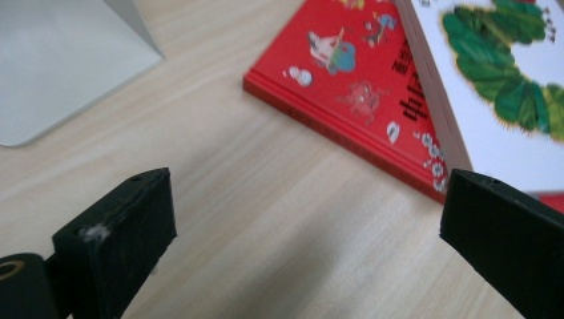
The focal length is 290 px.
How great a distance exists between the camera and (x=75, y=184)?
0.128 meters

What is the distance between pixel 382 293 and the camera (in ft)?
0.438

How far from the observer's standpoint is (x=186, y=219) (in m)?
0.131

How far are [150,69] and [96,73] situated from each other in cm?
2.7

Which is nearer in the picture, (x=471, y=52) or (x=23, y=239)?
(x=23, y=239)

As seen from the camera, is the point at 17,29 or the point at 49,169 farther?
the point at 17,29

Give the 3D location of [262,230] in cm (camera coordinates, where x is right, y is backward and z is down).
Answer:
(-0.8, -13.5, 3.4)

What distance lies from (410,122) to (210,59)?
0.391 feet

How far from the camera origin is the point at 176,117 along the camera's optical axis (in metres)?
0.149

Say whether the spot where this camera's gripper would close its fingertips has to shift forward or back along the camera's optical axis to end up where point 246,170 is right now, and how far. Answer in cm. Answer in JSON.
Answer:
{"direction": "forward", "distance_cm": 3.2}

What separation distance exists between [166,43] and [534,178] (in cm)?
20.7

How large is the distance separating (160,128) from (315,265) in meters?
0.101

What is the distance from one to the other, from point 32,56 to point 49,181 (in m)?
0.070

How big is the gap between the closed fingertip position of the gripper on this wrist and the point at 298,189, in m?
0.034

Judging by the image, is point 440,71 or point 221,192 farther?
point 440,71

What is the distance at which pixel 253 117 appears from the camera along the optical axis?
15.7 centimetres

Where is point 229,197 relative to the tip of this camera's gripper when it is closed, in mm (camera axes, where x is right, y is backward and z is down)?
(-35, -26, 12)

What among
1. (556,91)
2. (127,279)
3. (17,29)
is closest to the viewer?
(127,279)

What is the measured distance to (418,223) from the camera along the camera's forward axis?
0.492 feet

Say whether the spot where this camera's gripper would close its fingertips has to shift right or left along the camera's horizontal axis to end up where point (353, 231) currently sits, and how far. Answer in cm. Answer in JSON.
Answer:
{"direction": "right", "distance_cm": 2.5}

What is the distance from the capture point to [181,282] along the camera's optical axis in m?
0.121

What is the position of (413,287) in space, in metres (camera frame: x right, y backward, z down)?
(0.063, -0.137, 0.062)

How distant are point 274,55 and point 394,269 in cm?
12.8

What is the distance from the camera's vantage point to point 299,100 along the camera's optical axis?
0.154 m

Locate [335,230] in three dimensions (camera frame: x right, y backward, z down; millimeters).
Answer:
(27, -141, 35)

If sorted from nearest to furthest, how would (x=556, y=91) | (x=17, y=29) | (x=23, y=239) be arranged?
(x=23, y=239) < (x=17, y=29) < (x=556, y=91)

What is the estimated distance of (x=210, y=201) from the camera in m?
0.136
